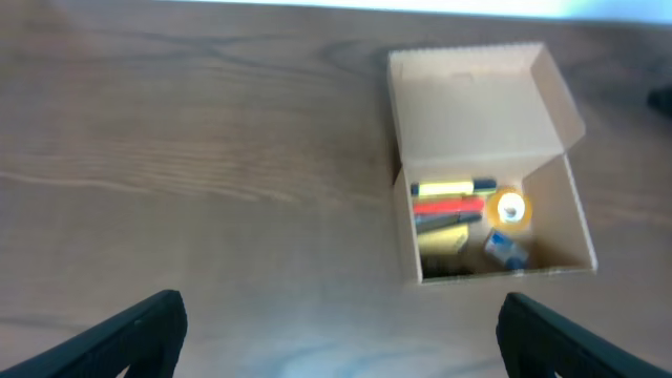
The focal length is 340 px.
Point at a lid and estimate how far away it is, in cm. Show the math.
Pixel: (484, 103)
Edge pixels: (394, 108), (570, 95)
Size in the image = √((570 − 394)² + (108 − 95)²) = 176 px
Physical size ≈ 20.5 cm
Depth = focal length × physical size / size in the image = 340 × 20.5 / 176 = 39.6 cm
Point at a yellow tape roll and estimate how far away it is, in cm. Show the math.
Pixel: (507, 205)
Edge pixels: (493, 195), (525, 227)
Size in the image = √((525 − 493)² + (227 − 195)²) = 45 px
Physical size ≈ 6.0 cm
Depth = focal length × physical size / size in the image = 340 × 6.0 / 45 = 45.3 cm
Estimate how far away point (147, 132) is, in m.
0.520
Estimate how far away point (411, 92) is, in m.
0.438
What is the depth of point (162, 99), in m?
0.537
